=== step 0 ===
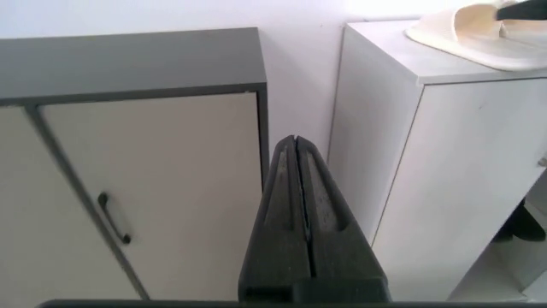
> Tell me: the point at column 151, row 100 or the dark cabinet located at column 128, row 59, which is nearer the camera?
the point at column 151, row 100
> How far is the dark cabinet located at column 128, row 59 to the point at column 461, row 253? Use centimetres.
64.8 cm
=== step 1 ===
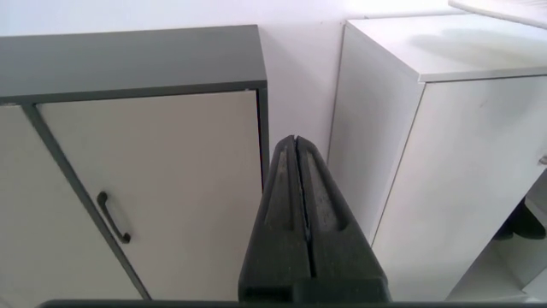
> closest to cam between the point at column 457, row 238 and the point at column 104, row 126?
the point at column 104, row 126
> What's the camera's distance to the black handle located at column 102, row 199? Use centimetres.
37.0 cm
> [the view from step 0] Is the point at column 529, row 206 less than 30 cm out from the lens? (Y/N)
N
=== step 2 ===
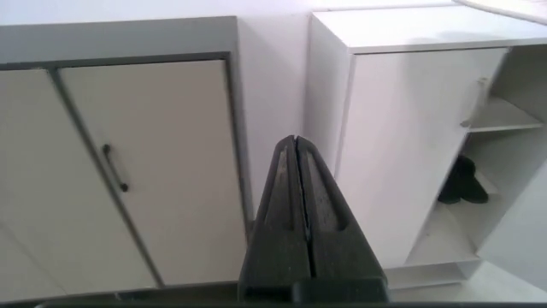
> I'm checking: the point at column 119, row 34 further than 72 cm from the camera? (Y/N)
N
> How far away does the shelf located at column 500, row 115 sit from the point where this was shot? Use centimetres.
58.6 cm
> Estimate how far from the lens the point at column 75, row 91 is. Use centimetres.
38.3 cm
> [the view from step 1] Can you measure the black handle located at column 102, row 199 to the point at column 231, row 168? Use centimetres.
17.7 cm
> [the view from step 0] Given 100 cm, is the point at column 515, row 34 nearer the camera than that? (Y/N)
Y
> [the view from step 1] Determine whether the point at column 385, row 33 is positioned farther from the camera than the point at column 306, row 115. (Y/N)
N
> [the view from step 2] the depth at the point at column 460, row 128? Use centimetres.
47.2 cm
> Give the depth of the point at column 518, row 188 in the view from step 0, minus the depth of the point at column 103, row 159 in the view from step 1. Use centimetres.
8.8 cm
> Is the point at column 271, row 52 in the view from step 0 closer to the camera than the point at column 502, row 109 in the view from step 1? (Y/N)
N
